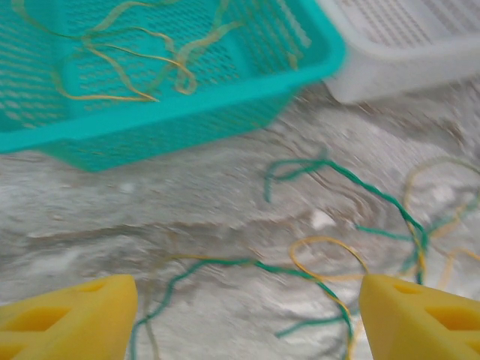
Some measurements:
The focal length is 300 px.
Is the white basket located at (x=391, y=50) on the right-hand or left-hand side of the teal basket located at (x=245, y=74) in this picture?
Right.
Would carrying the white basket located at (x=391, y=50) to the teal basket located at (x=245, y=74) move it farther from the camera or closer to the camera?
Farther.
